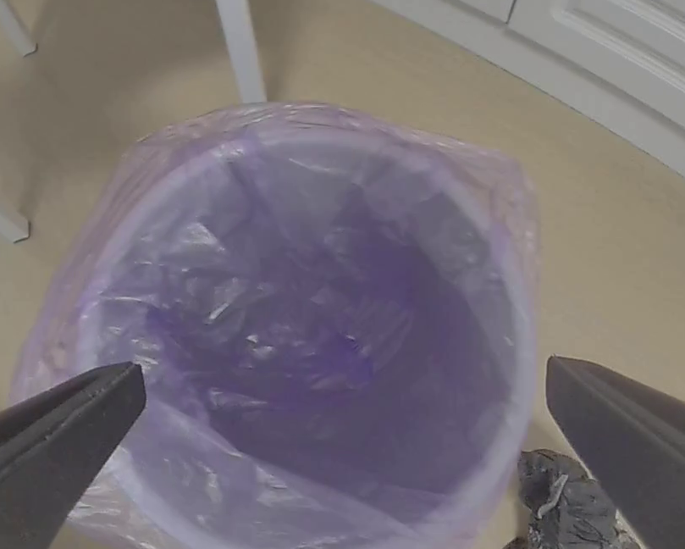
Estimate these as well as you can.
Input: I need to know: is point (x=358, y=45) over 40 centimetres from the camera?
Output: Yes
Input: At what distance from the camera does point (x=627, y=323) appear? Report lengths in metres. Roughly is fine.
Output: Roughly 0.45 metres
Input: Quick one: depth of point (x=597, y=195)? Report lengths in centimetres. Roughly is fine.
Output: Roughly 50 centimetres
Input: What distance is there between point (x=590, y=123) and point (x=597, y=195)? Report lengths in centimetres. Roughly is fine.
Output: Roughly 12 centimetres
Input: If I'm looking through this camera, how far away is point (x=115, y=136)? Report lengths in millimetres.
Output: Roughly 529 millimetres
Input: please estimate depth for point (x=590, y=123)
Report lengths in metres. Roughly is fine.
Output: Roughly 0.54 metres
